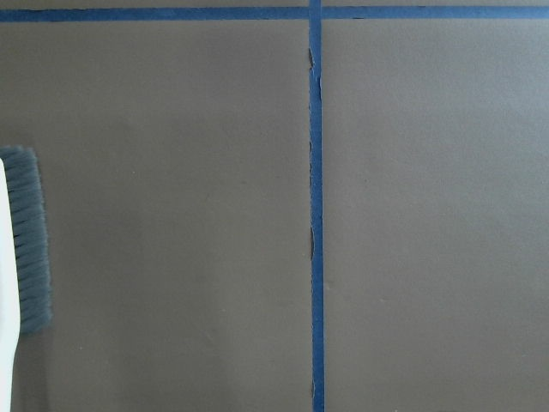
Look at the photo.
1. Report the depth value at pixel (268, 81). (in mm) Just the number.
326
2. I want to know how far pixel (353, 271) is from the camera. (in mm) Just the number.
339
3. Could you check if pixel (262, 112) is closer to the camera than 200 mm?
no
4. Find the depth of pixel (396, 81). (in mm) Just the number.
329
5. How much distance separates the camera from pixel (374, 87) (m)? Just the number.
0.329
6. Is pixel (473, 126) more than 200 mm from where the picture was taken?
yes
